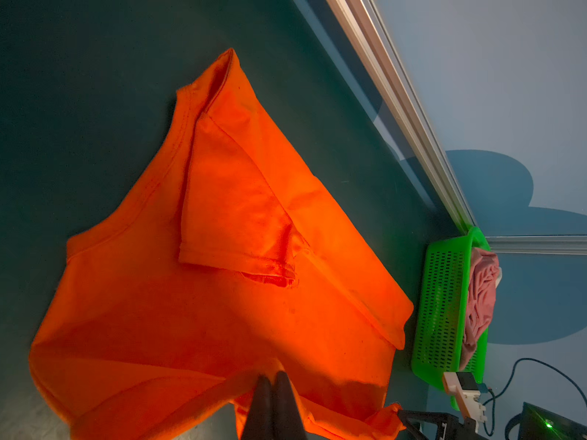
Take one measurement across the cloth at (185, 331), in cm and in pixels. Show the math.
Real size ≈ 35.8 cm
Opposite edges: (63, 418), (347, 218)
Size in pixels = sqrt((347 - 63)^2 + (418 - 218)^2) = 347 px
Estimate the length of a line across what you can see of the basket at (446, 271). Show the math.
Real size ≈ 30.9 cm
Opposite edges: (424, 380), (461, 237)
Size in pixels = sqrt((461 - 424)^2 + (380 - 237)^2) = 148 px
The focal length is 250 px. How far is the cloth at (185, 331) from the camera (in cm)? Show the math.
Distance from the camera = focal length * real size / size in pixels = 250 * 35.8 / 347 = 25.8 cm
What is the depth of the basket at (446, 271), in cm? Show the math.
Distance from the camera = focal length * real size / size in pixels = 250 * 30.9 / 148 = 52.2 cm
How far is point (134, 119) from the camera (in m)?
0.200
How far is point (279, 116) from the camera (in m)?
0.304
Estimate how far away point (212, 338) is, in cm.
24.4
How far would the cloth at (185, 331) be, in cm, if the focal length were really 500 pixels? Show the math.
Distance from the camera = focal length * real size / size in pixels = 500 * 35.8 / 347 = 51.6 cm
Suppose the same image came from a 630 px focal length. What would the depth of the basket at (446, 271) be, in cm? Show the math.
Distance from the camera = focal length * real size / size in pixels = 630 * 30.9 / 148 = 131.5 cm
